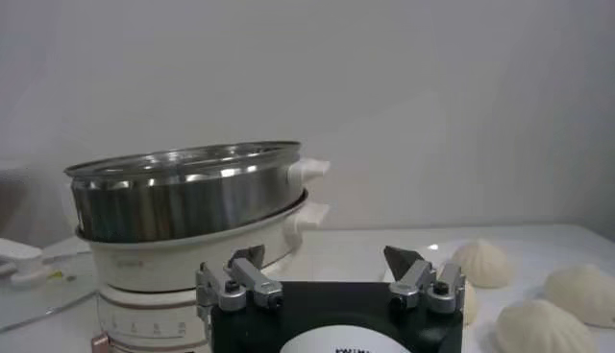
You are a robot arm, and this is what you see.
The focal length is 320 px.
1. Depth check: is the spot at pixel 516,176 in front of the spot at pixel 118,339 from the camera's point of view? Reply YES or NO.
NO
2. The spot at pixel 527,179 or the spot at pixel 119,79: which one is farther away from the camera?
spot at pixel 119,79
3. Give me the range from the camera to the spot at pixel 354,89. Measure in cm.
64.8
4. Camera distance of the spot at pixel 216,71, in cm?
69.1
5. So how far away from us is the spot at pixel 500,166 in this picture, in cm?
63.6
